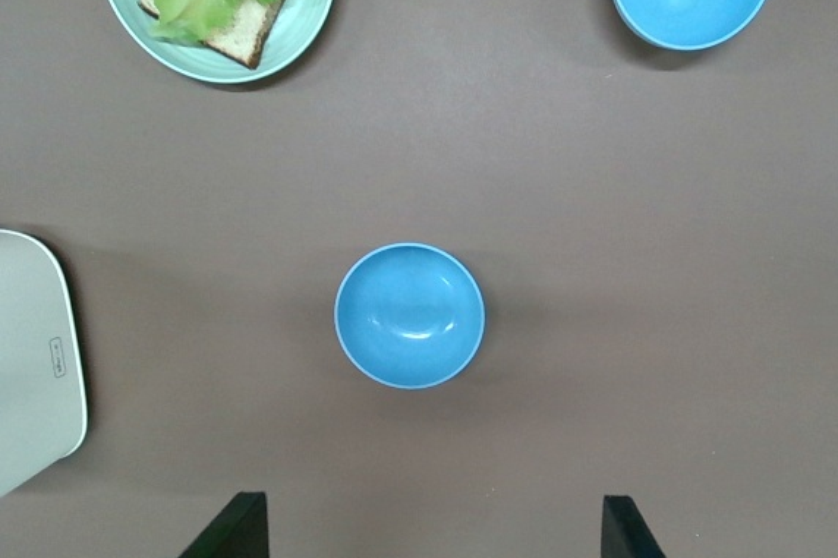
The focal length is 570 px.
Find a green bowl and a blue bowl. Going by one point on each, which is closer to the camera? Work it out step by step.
Green bowl: at (210, 63), depth ≈ 49.7 cm
Blue bowl: at (408, 302), depth ≈ 54.7 cm
Compare the depths: 49.7 < 54.7
Answer: green bowl
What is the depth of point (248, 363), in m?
0.568
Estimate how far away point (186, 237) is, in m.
0.541
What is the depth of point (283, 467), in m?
0.593
